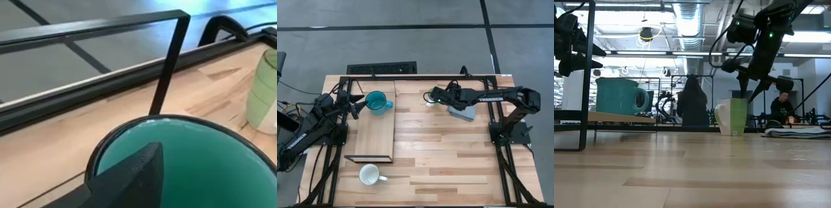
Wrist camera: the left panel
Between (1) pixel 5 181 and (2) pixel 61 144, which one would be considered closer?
(1) pixel 5 181

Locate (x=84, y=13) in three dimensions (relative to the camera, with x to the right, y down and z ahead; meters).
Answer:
(-0.401, -0.696, 2.686)

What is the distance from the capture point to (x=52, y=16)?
2526 millimetres

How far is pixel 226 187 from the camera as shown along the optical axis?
0.699ft

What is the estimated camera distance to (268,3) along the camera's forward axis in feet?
13.643

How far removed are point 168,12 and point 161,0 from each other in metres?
3.282

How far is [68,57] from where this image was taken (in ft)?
7.011

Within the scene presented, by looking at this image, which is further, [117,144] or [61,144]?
[61,144]

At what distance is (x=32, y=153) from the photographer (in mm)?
354

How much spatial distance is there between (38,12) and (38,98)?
2281 millimetres

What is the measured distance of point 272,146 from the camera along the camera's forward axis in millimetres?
446

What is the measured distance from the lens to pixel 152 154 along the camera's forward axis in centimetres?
9.5

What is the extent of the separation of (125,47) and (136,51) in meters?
0.088

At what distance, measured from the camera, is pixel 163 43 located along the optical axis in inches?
103.01

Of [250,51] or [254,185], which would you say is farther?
[250,51]

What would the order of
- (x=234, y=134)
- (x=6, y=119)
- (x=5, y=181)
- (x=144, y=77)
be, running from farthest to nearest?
(x=144, y=77) → (x=6, y=119) → (x=5, y=181) → (x=234, y=134)

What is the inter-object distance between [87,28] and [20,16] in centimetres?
241.2

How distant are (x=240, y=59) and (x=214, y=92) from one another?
16.8 cm

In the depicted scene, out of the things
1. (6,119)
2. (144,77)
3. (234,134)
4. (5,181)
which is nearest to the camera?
(234,134)

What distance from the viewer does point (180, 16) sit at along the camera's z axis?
25.1 cm

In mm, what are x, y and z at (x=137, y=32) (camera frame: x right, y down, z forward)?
(3, -562, 2651)

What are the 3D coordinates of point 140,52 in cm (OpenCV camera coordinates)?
(2.5, -36.3, 239.8)
